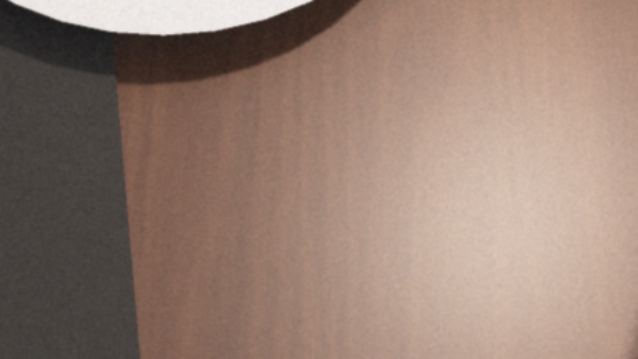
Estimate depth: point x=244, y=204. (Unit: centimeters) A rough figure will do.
Roughly 45 cm from the viewpoint.
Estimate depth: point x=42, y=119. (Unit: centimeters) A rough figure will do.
Roughly 46 cm from the viewpoint.
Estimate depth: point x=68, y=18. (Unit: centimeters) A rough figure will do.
Roughly 46 cm from the viewpoint.
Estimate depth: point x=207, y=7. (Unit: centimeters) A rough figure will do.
Roughly 47 cm from the viewpoint.
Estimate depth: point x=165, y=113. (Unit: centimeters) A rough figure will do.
Roughly 46 cm from the viewpoint.
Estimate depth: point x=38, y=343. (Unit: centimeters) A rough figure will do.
Roughly 42 cm from the viewpoint.
